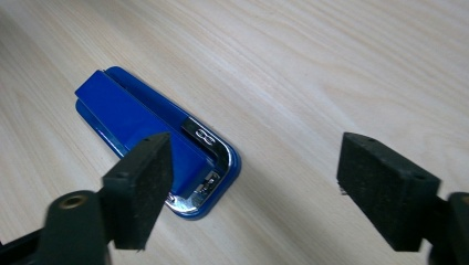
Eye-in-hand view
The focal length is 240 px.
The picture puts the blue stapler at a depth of 16.2 centimeters.
